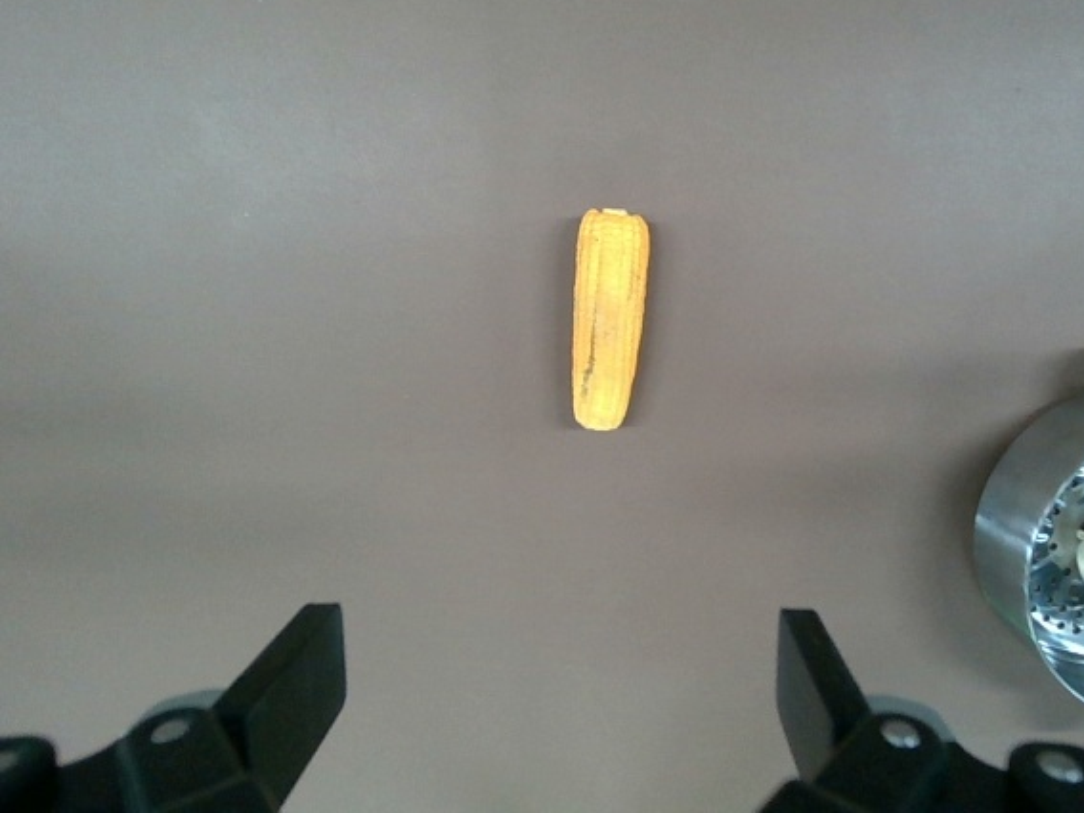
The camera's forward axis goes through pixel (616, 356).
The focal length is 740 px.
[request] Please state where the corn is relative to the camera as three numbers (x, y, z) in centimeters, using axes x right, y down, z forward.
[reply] (-0.1, -7.9, 49.6)
